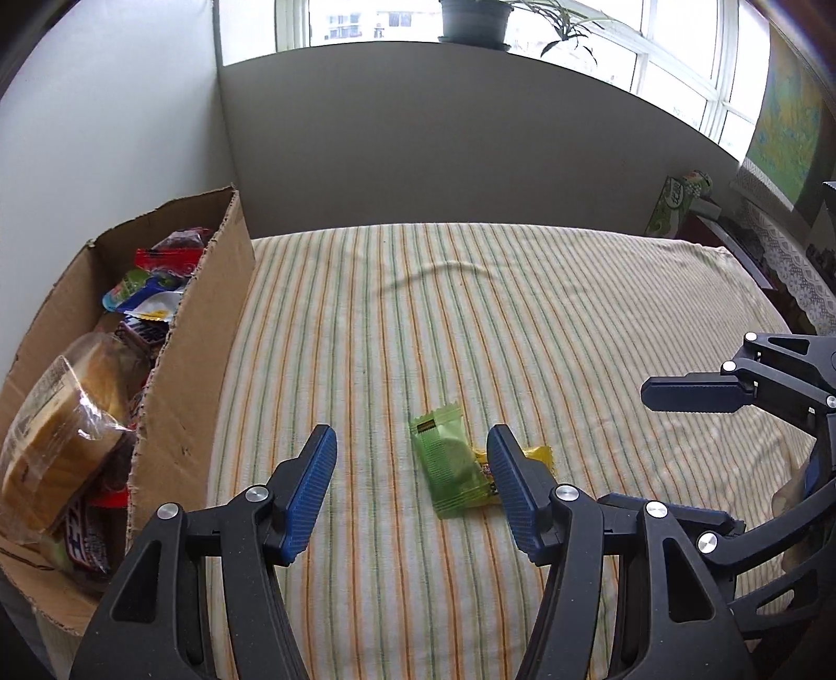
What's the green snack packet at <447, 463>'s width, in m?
about 0.021 m
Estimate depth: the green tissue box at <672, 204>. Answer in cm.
about 61.4 cm
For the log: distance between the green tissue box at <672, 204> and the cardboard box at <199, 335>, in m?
about 1.038 m
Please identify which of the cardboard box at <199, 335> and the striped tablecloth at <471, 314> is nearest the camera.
the cardboard box
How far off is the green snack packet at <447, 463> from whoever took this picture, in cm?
about 12.7 cm
